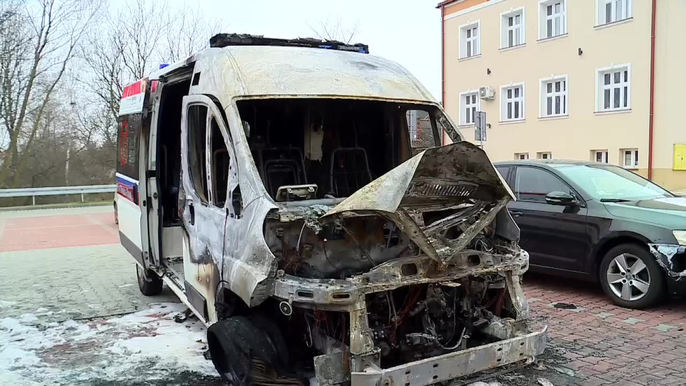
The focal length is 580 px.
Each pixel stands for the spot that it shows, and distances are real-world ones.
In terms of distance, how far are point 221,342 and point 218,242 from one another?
0.79 meters

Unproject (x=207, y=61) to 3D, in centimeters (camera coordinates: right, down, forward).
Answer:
(-117, -113, 501)

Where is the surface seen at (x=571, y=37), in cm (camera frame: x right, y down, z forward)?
(850, -577, 2167)

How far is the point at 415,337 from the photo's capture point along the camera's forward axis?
4004 millimetres

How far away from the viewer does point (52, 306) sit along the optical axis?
283 inches

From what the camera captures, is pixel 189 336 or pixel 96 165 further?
pixel 96 165

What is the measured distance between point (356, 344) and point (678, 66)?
18949 mm

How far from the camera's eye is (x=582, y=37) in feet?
69.7

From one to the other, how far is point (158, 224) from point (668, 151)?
57.7ft

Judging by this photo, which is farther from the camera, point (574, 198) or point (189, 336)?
point (574, 198)

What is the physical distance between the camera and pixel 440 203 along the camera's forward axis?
4102 millimetres

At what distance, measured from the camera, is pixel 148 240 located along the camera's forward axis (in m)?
6.79

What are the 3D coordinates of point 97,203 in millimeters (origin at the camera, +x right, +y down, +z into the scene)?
(-10606, 452, 25219)

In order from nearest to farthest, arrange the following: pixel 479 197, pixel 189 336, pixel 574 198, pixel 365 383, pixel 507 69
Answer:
pixel 365 383
pixel 479 197
pixel 189 336
pixel 574 198
pixel 507 69

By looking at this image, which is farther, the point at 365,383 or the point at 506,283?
the point at 506,283

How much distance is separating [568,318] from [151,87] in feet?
17.2

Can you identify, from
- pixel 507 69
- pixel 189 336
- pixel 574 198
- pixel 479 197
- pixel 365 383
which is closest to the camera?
pixel 365 383

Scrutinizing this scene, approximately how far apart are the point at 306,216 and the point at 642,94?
18890mm

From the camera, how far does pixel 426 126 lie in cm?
558

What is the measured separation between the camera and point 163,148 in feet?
23.0

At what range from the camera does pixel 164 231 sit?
701 centimetres

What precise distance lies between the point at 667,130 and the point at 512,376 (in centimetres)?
1726

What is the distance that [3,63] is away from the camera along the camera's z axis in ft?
84.0
